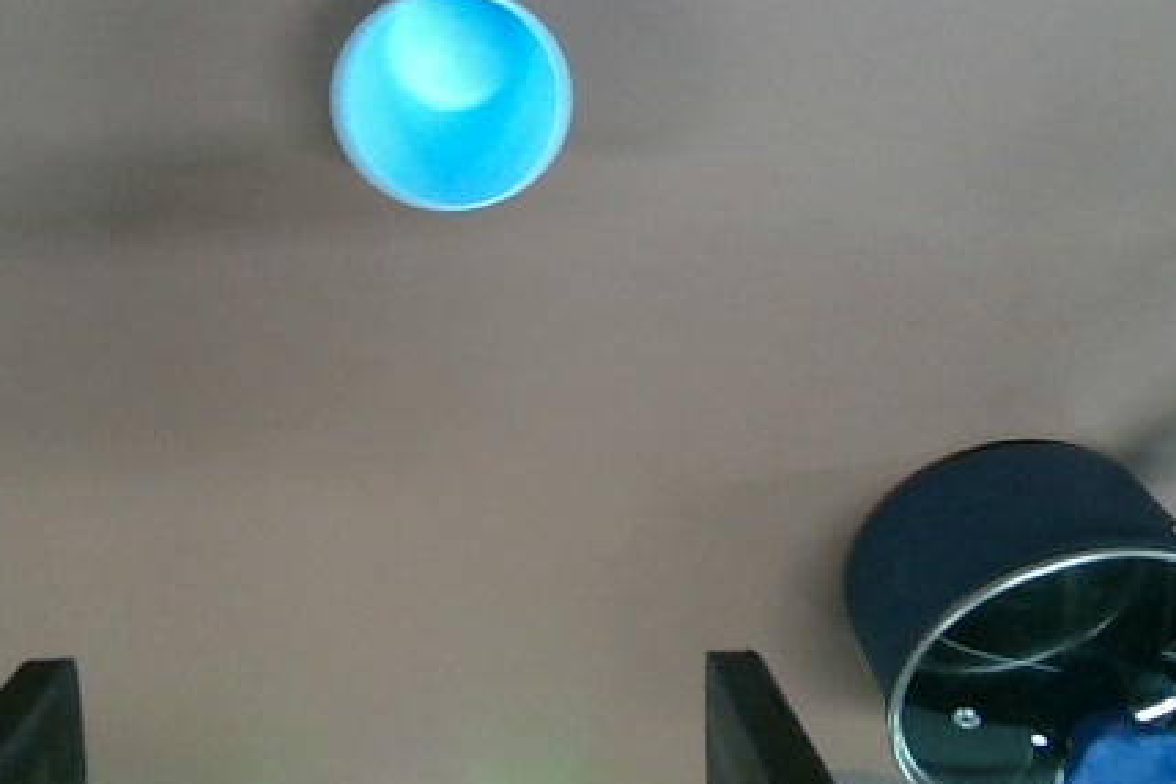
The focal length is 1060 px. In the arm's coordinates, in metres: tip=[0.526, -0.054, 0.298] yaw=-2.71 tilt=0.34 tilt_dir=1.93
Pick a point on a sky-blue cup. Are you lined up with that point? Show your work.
Sky-blue cup: at (450, 83)
Spot straight below the gripper: (446, 115)
Offset right in the picture ≈ 0.001 m
Offset up in the picture ≈ 0.010 m
Picture right, in the arm's axes = (cos(yaw), sin(yaw)) = (cos(-2.71), sin(-2.71)) = (-0.908, -0.418)
Picture up, in the arm's axes = (-sin(yaw), cos(yaw)) = (0.418, -0.908)
Move = offset right * picture right + offset up * picture up = 0.001 * (-0.908, -0.418) + 0.010 * (0.418, -0.908) = (0.003, -0.009) m
Goal = tip + move = (0.526, -0.054) + (0.003, -0.009) = (0.529, -0.063) m
Distance to move = sqrt(0.003^2 + (-0.009)^2) = 0.009 m
Lined up (within 0.02 m)? 0.009 < 0.02, so yes
